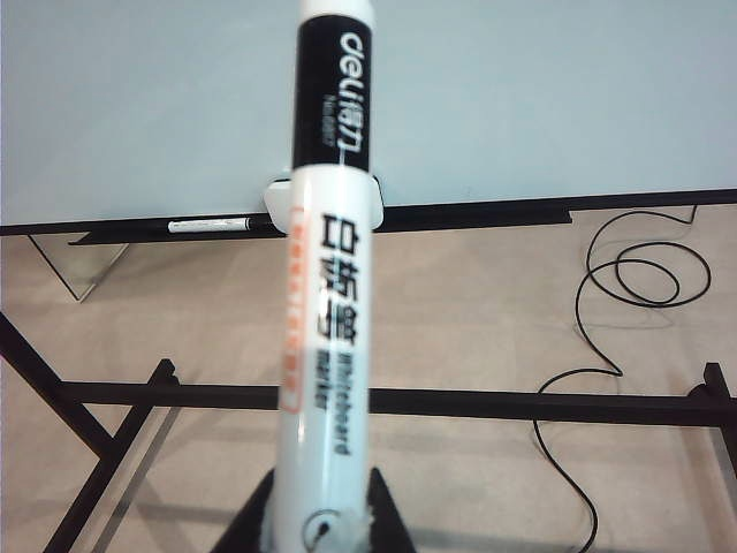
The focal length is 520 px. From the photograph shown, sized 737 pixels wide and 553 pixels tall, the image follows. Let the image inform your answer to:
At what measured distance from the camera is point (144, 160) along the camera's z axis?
60.1 cm

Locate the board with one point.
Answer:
[518, 92]

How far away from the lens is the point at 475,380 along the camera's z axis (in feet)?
3.993

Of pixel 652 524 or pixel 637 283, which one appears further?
pixel 637 283

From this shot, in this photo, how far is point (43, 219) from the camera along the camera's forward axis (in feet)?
2.293

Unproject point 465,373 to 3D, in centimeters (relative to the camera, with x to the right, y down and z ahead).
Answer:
(21.4, 23.4, 123.6)

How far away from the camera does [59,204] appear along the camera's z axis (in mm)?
675

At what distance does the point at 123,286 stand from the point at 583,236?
1505 millimetres

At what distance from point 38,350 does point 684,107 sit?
1808mm

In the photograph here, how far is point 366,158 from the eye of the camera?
100mm

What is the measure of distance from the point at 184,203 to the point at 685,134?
20.98 inches

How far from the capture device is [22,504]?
1208 mm

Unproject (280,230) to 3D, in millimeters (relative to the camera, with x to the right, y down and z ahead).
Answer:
(-110, -51, 605)

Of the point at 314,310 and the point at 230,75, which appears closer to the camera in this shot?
the point at 314,310

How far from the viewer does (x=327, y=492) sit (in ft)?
0.277

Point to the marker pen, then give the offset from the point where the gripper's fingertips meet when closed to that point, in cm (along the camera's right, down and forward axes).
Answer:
(326, 288), offset (0.0, -3.5, -0.4)

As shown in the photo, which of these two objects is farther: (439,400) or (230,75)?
(439,400)

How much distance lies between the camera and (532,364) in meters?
1.218

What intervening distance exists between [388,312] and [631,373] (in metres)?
0.612
